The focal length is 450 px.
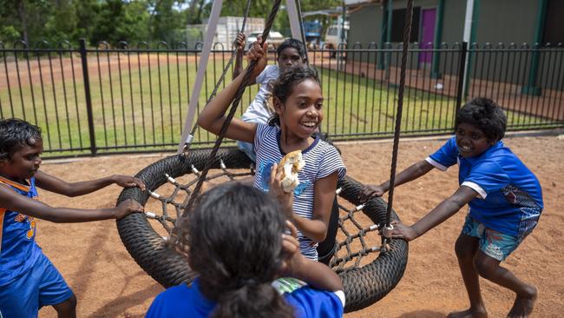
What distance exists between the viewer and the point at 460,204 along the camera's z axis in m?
2.12

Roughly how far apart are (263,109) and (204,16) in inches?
1984

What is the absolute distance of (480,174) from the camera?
7.09 ft

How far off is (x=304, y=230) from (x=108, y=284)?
2.12m

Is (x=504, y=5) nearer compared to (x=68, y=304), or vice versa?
(x=68, y=304)

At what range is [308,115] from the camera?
175 cm

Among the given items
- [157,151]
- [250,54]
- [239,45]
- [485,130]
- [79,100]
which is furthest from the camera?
[79,100]

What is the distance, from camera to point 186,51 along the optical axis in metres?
6.05

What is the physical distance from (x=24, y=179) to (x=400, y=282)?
240 cm

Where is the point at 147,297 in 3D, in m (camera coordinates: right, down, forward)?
(-0.89, 0.91, 3.01)

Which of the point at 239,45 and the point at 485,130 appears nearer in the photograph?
the point at 485,130

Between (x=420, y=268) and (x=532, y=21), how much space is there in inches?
362

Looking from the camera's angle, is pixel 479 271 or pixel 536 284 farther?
pixel 536 284

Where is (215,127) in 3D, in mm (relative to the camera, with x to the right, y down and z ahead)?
(-292, -139, 2000)

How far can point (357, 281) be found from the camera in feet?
5.63

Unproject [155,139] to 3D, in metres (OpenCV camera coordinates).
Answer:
(-1.91, -0.30, 6.88)

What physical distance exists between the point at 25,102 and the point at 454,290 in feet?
30.5

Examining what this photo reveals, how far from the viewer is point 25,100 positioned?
9758 millimetres

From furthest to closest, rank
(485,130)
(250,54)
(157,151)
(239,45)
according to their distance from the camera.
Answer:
(157,151)
(239,45)
(485,130)
(250,54)

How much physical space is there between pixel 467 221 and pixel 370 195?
1.95 ft

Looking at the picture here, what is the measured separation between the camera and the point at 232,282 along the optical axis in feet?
3.14

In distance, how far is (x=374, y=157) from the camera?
5953mm

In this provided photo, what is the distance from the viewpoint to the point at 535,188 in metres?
2.32
